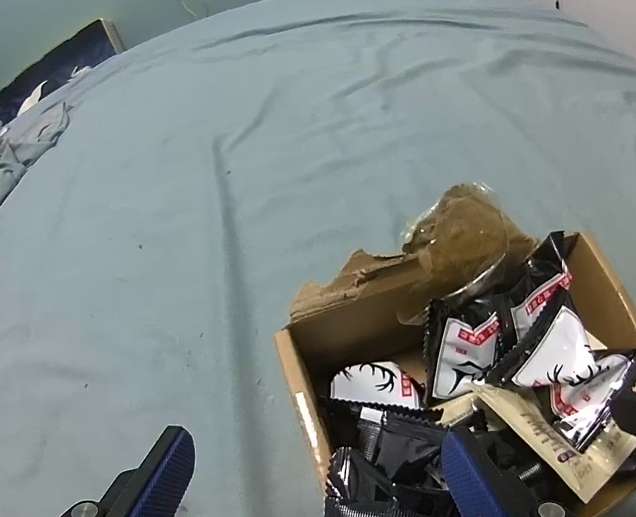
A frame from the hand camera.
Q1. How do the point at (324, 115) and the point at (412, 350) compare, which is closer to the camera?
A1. The point at (412, 350) is nearer.

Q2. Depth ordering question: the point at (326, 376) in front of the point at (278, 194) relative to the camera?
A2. yes

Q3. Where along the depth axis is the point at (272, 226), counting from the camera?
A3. It's about 12.3 in away.

